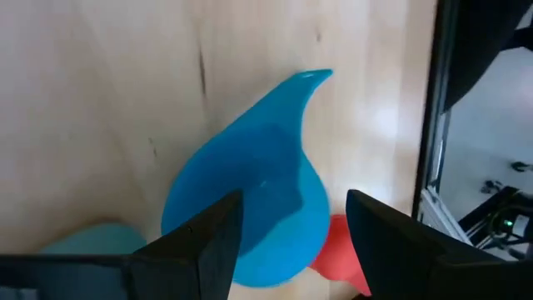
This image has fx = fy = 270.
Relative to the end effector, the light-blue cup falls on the left.
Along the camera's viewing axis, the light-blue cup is 14 centimetres out.
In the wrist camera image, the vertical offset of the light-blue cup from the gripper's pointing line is 1 centimetre up.
